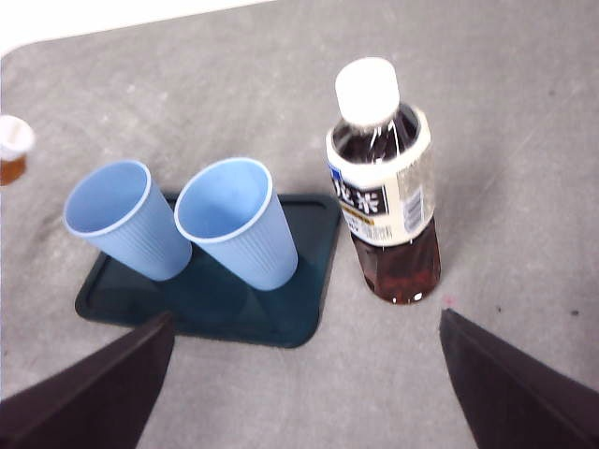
The distance between the camera and the blue cup at (117,210) comes out to 403mm.
In reality, the bottle at (379,156) is 58mm wide.
A straight line from the blue cup at (117,210) to the bottle at (379,156) would be 283mm long.
